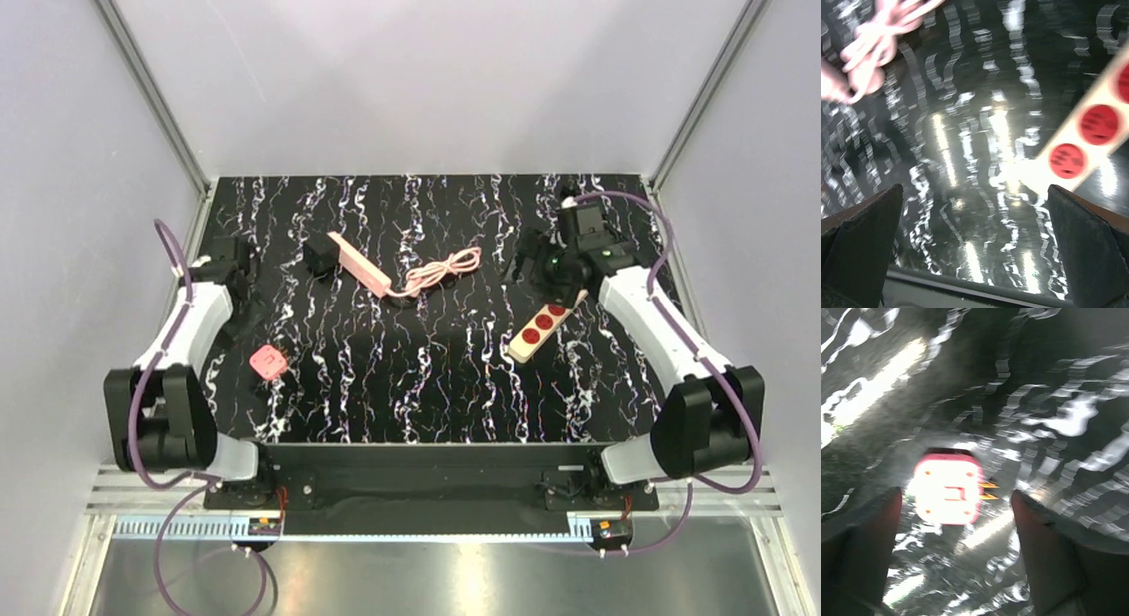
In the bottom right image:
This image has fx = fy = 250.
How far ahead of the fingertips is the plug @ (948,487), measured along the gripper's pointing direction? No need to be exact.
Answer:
5cm.
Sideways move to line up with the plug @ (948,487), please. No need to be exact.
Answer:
1cm left.
